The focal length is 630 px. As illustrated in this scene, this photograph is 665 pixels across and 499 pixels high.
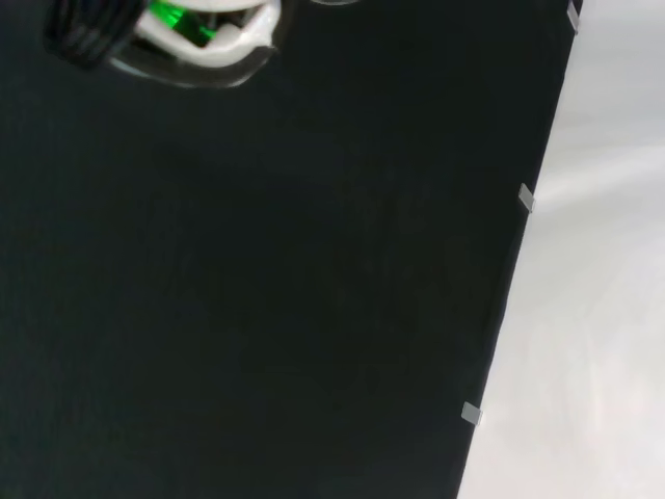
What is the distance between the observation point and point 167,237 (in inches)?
14.62

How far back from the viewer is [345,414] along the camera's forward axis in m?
0.531

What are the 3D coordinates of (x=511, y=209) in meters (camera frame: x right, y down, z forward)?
(0.210, -0.049, 0.760)

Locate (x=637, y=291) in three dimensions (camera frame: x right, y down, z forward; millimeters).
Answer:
(327, 45, 694)

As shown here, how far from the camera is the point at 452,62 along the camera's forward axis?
2.016 ft

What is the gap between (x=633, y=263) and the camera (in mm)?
707

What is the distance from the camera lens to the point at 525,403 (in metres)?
0.712

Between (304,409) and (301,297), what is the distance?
0.289ft

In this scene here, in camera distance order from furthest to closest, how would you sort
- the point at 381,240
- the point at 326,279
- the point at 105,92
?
the point at 381,240, the point at 326,279, the point at 105,92

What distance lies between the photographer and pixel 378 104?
0.525 metres

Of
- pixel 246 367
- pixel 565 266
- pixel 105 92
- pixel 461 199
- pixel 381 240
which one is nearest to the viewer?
pixel 105 92

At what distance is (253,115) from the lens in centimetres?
41.5

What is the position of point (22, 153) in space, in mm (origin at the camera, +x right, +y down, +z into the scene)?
(-147, -46, 302)

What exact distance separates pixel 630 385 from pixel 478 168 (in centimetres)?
27.4

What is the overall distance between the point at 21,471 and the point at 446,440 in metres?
0.468

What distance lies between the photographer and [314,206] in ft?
1.553

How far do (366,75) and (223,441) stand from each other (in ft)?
0.972

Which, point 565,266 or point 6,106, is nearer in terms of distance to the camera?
point 6,106

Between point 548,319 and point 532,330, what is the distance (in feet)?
0.070

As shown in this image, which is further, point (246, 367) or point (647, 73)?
point (647, 73)

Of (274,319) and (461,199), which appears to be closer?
(274,319)

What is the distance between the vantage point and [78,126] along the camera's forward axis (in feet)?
1.057
